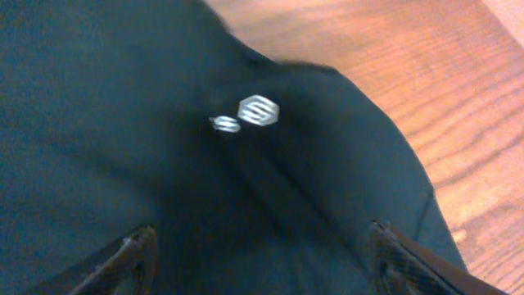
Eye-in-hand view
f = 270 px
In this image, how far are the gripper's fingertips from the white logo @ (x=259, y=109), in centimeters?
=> 9.3 centimeters
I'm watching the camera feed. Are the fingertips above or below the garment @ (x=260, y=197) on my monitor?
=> below
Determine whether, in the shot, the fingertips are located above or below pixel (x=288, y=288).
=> above
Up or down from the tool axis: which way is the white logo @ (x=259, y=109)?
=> up
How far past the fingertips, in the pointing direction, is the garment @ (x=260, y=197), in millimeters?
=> 59 millimeters
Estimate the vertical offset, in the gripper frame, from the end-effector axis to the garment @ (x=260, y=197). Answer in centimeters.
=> 2.2 centimeters down
